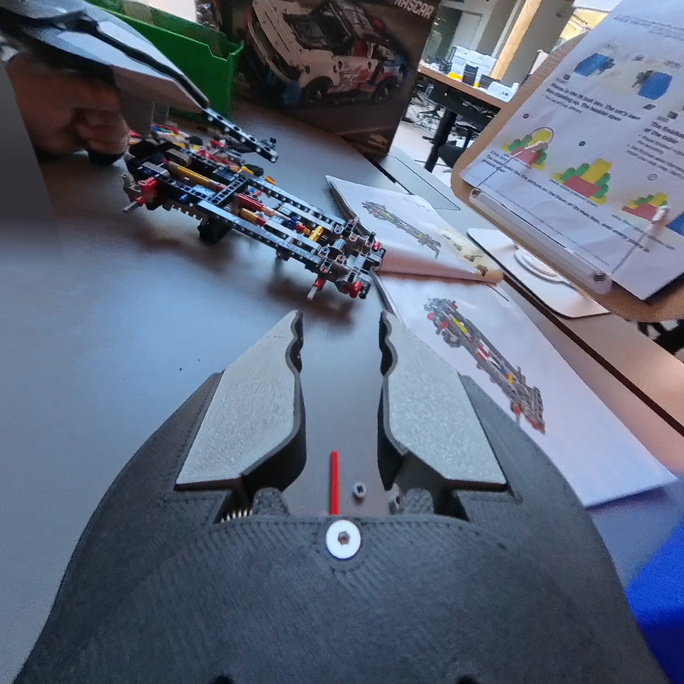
**Question:** which one closer to camera, the chassis @ (259, 218) or the green bin @ (192, 51)?
**Answer:** the chassis

**Question:** distance from camera to the red axle @ (334, 481), in cm?
**Answer:** about 16.7cm

**Question:** Compared with the spot at (576, 111), is the spot at (407, 473) closer to the camera? Answer yes or no.
**Answer:** yes

**Question:** whats closer to the camera the car-picture box @ (325, 66) or the spot at (529, 445)
**Answer:** the spot at (529, 445)

